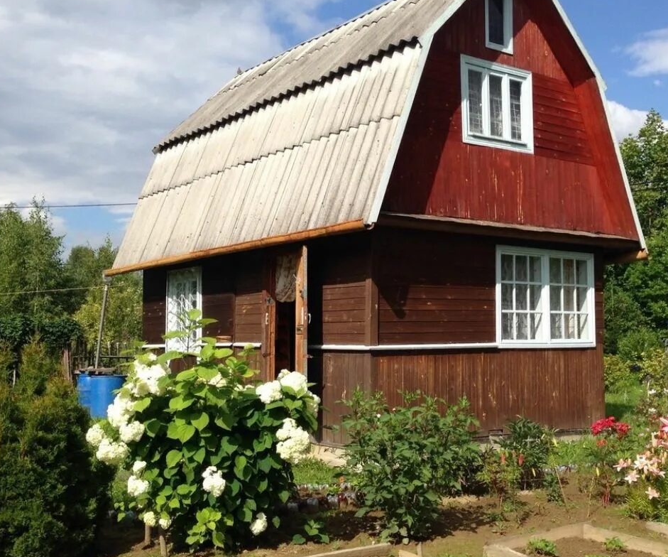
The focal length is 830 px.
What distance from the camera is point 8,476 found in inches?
222

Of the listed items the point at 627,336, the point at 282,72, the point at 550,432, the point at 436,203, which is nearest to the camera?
the point at 550,432

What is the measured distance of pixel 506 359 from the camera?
11.2m

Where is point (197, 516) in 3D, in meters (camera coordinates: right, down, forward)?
(-0.94, 1.65, 5.82)

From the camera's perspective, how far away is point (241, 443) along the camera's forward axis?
19.4 feet

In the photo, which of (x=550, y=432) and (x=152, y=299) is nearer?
(x=550, y=432)

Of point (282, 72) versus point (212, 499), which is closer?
point (212, 499)

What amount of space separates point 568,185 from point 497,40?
7.44ft

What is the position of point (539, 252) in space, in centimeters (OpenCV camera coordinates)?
(290, -37, 1169)

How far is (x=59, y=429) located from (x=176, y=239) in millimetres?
7783

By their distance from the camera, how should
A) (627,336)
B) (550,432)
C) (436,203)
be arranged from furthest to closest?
1. (627,336)
2. (436,203)
3. (550,432)

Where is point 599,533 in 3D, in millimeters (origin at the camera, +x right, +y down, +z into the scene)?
(2027, 1948, 6351)

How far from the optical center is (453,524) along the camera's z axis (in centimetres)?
683

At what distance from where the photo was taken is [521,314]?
11.5 meters

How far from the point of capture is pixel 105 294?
839 inches

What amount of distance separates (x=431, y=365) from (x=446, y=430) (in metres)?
3.82

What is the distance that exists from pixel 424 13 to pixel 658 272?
1590 cm

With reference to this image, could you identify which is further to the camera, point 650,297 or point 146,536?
point 650,297

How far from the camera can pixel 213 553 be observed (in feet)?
20.2

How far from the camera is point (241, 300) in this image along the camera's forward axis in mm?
12475

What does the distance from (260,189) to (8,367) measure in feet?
19.1

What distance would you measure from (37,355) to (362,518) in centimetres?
293

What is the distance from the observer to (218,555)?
6.00 metres
